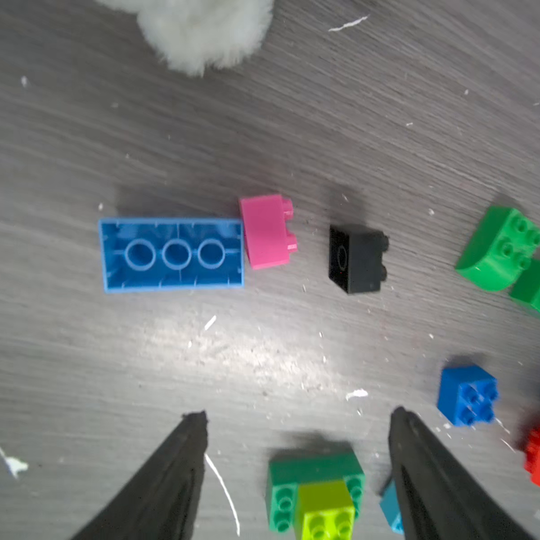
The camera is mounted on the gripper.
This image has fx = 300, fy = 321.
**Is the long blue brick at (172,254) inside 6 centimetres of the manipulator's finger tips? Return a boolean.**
false

